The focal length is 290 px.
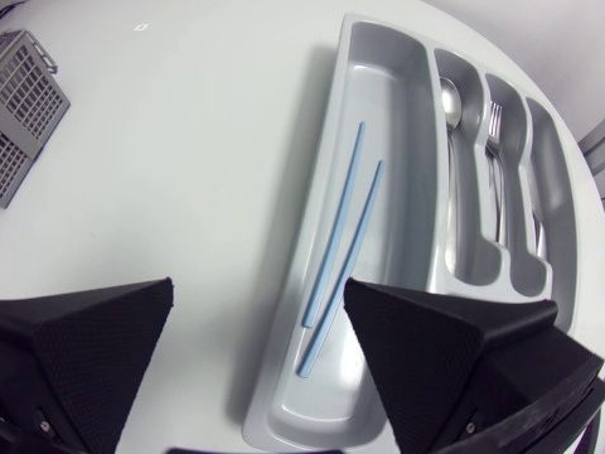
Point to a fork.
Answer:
(490, 140)

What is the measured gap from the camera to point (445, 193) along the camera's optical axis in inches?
6.86

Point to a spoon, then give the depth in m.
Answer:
(450, 106), 0.245 m

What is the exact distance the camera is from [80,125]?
0.699 feet

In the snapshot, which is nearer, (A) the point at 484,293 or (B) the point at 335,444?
(B) the point at 335,444

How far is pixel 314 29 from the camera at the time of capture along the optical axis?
28.8cm

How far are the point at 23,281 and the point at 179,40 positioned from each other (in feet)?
1.020

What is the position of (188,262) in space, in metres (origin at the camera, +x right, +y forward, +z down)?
(-0.080, 0.190, 0.026)

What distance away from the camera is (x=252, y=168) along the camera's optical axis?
0.218m

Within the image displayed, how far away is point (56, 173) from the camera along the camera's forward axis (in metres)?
0.194

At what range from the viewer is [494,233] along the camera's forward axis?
22.5 centimetres

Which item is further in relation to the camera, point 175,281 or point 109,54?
point 109,54

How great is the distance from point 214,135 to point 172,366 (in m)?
0.185

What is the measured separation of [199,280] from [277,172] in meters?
0.101

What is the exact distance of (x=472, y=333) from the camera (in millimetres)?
46

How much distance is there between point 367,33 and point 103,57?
313 mm

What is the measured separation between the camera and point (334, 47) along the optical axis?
28.0 centimetres

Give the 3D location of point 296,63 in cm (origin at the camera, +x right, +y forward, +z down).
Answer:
(-0.1, 26.3, -16.8)

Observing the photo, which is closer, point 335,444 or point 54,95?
point 335,444
